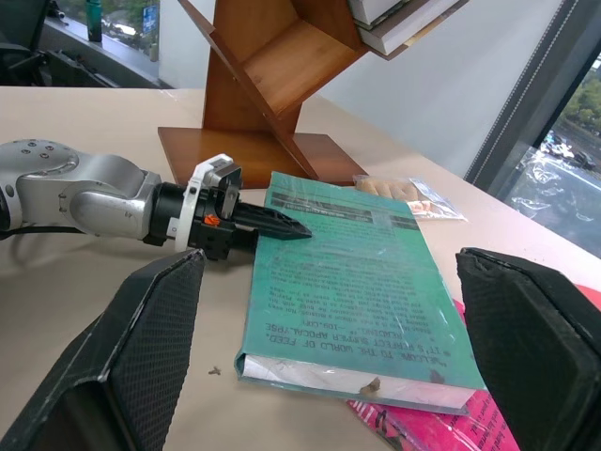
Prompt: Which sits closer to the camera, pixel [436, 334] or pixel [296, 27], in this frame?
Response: Pixel [436, 334]

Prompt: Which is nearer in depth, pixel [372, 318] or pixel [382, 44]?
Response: Pixel [372, 318]

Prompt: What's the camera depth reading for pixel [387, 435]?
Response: 232 mm

